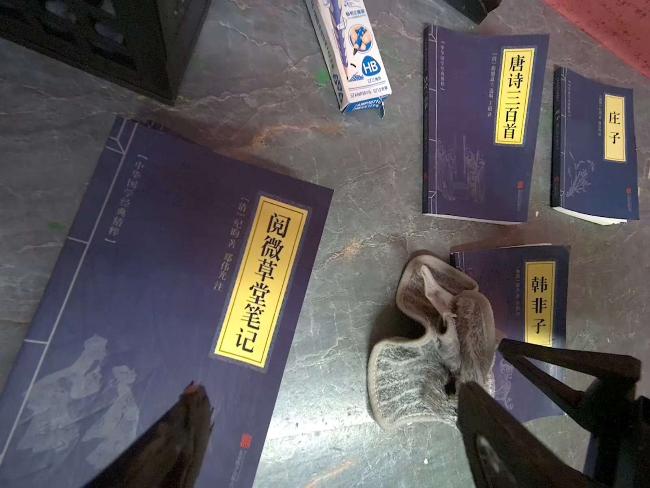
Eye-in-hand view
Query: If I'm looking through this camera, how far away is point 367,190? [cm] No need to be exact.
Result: 25 cm.
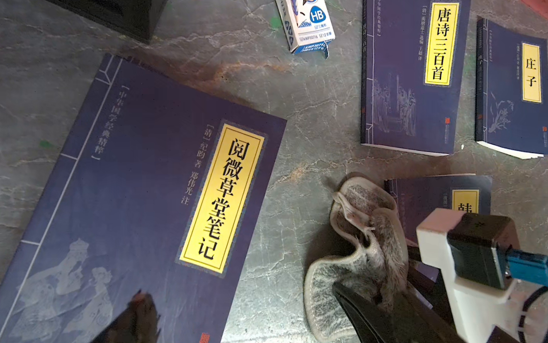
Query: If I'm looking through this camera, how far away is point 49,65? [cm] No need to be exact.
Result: 18 cm.
